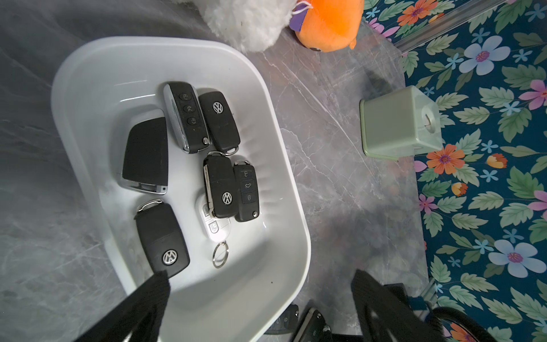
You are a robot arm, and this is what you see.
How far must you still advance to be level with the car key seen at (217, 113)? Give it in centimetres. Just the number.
15.8
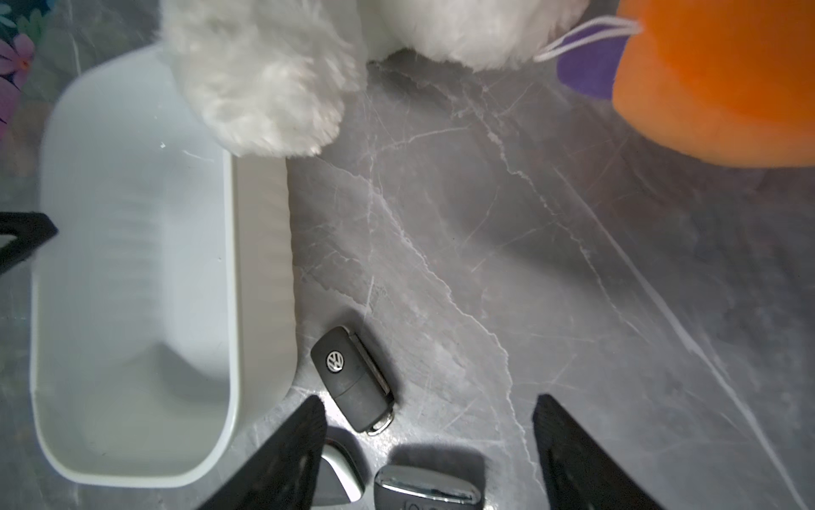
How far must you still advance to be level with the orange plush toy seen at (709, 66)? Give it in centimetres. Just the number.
6.3
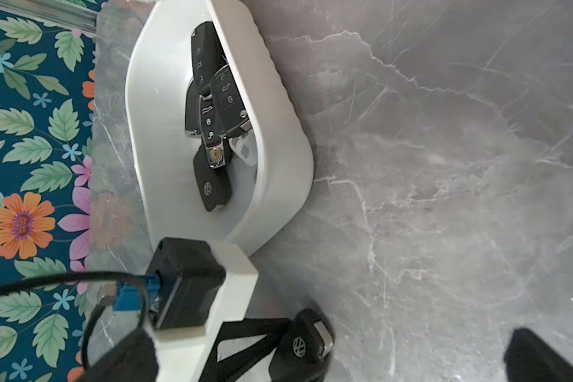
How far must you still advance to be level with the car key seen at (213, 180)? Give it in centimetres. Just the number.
22.4
